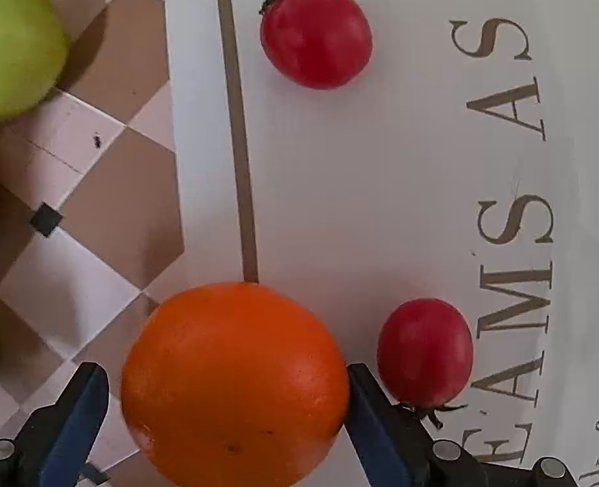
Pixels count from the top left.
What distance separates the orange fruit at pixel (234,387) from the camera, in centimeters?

8.8

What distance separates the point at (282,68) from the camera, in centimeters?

10.5

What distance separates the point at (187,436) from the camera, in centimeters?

8.8

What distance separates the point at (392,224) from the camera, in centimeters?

12.3

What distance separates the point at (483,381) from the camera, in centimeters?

12.4

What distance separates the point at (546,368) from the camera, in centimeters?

12.0

